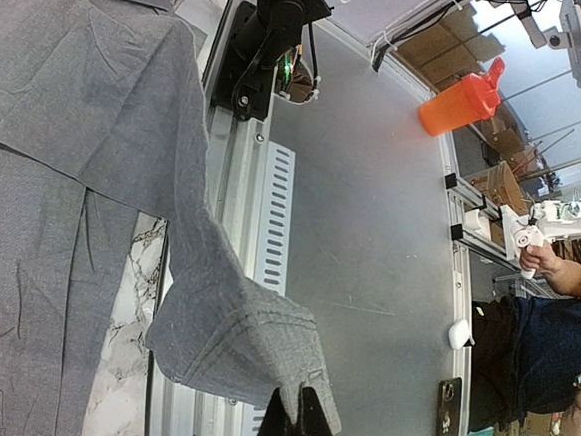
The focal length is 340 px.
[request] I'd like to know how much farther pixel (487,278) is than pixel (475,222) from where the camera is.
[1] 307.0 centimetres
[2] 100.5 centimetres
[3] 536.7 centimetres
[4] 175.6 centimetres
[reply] [4]
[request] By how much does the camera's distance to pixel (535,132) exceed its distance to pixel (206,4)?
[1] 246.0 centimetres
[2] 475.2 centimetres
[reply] [1]
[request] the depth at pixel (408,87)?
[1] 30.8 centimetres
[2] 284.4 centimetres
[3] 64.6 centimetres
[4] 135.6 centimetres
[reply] [3]
